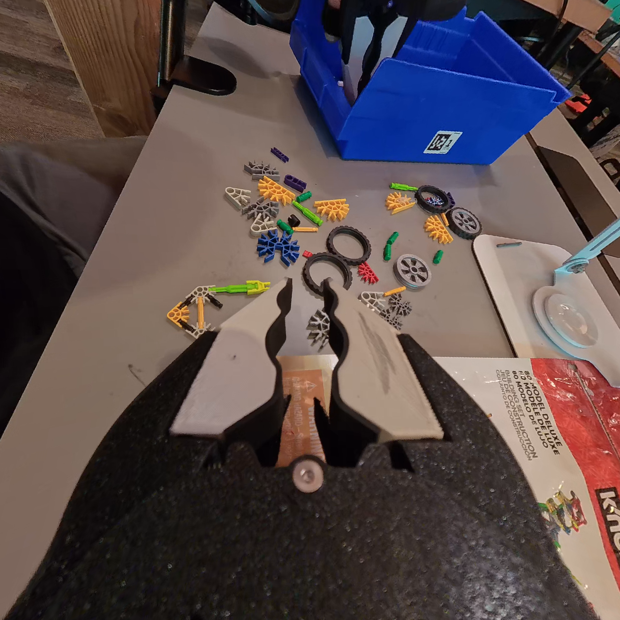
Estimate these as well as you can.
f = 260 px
How far from the grey table seen at (167, 235) is the bin seen at (436, 110)? Use a full sentence.
Measured in 3D, the distance from the bin seen at (436, 110) to the grey table seen at (167, 235) is 0.308 metres.
Not the pixel distance, the real one: how far is the point at (576, 171) from the bagged booklet seen at (536, 419)? Reply in plain English.
Straight-line distance, the point at (576, 171) to the bagged booklet seen at (536, 419): 0.527 metres.
Which of these is closer to the viewer: the point at (438, 30) or the grey table seen at (167, 235)? Use a full sentence.
Measured from the camera, the closer of the point at (438, 30) and the grey table seen at (167, 235) is the grey table seen at (167, 235).
Find the distance between the point at (236, 131) and the lens seen at (566, 321). Use a full sentence.
Between the point at (236, 131) and the lens seen at (566, 321), the distance is 0.412 metres.
Which is nearer to the camera, would you say: the bagged booklet seen at (536, 419) or the bin seen at (436, 110)? Use a full sentence.
Measured from the camera, the closer of the bagged booklet seen at (536, 419) and the bin seen at (436, 110) is the bagged booklet.
The lens seen at (566, 321) is how far from the camera? Use a full sentence.
The picture puts the lens seen at (566, 321) at a depth of 0.273 metres.
Compared to the point at (203, 35), how much farther from the lens is the point at (576, 171)? Use a full sentence.
The depth gap between the point at (203, 35) and the farther point at (576, 171) is 0.114 metres.
